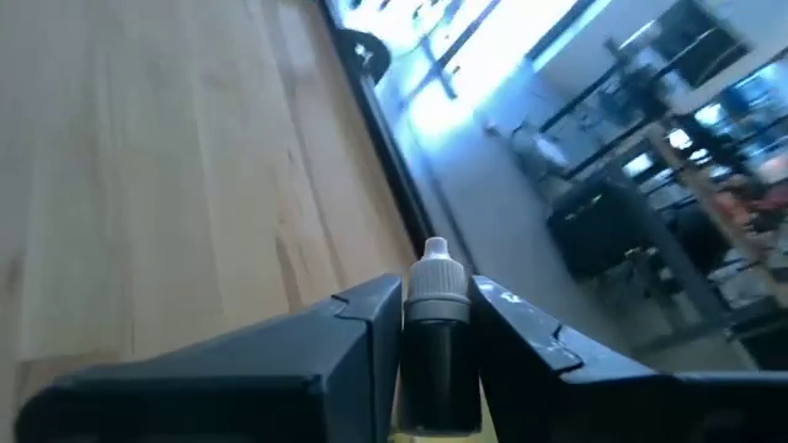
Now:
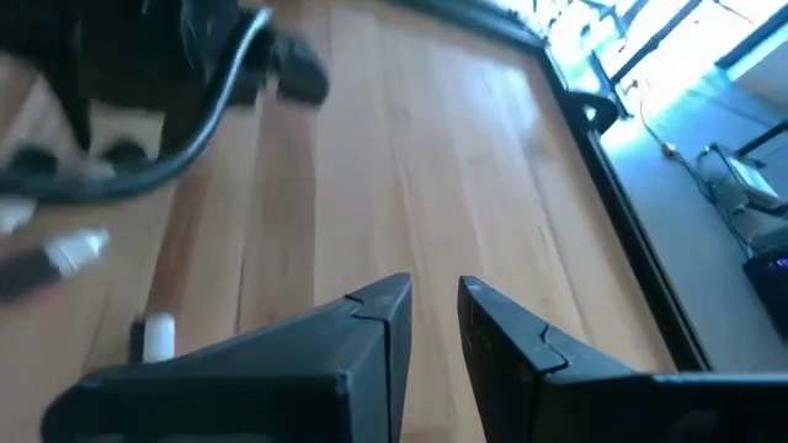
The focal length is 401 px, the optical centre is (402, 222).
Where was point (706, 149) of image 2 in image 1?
[517, 127]
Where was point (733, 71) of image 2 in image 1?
[537, 63]
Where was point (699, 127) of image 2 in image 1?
[513, 108]
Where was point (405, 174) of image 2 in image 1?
[104, 82]
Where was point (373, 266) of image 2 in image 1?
[24, 178]
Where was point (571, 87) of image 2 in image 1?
[344, 25]
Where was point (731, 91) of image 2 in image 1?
[536, 80]
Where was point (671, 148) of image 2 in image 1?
[490, 125]
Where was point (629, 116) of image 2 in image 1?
[455, 97]
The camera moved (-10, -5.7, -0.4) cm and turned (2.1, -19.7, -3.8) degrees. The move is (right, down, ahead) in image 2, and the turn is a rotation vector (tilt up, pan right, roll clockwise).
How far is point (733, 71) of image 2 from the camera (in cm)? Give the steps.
In image 1: (537, 63)
Lens distortion: small
Corrected for the turn = (537, 63) rotated by (-2.1, 19.7, 3.8) degrees = (728, 65)
Parallax in y = 65 − 71 = -6 px, too small to triangulate
Estimated depth ≈ 380.8 cm
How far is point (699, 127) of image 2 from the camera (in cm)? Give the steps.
In image 1: (513, 108)
Lens distortion: small
Corrected for the turn = (513, 108) rotated by (-2.1, 19.7, 3.8) degrees = (691, 119)
Parallax in x = 691 − 699 = -8 px, too small to triangulate
Estimated depth ≈ 313.4 cm
